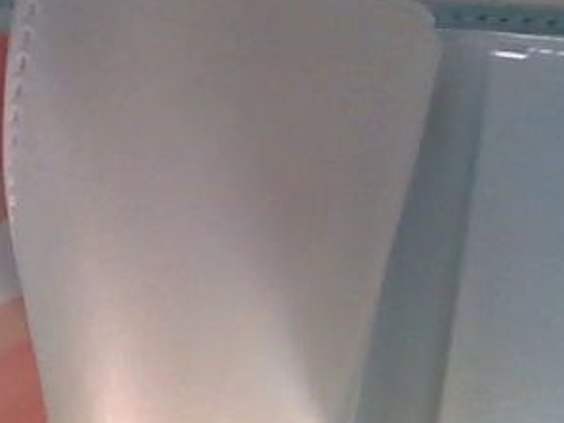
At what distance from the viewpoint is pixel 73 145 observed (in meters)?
0.076

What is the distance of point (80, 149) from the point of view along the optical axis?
77 mm

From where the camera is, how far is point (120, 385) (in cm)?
8.1

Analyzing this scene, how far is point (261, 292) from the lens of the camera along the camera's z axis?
8.6 cm

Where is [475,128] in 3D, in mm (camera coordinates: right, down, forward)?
(25, -11, 100)

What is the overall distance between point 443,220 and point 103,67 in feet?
0.161

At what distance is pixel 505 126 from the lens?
0.329ft

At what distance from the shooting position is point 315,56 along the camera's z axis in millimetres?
86

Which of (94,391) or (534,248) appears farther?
(534,248)

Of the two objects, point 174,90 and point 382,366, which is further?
point 382,366

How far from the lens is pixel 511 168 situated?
10.1cm

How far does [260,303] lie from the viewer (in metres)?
0.086

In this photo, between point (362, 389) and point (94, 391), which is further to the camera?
point (362, 389)

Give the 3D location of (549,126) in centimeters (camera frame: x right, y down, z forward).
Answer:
(3.4, -1.1, 10.1)

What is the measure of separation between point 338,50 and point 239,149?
0.017 m

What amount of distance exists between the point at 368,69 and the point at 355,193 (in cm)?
1.5

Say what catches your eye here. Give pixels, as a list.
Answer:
- clear pocket leaf [206,235]
